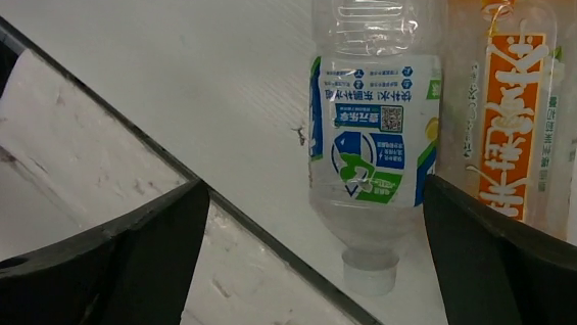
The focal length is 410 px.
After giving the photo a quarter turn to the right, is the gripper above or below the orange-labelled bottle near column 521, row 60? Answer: Above
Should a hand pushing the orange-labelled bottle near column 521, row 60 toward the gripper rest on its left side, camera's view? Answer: No
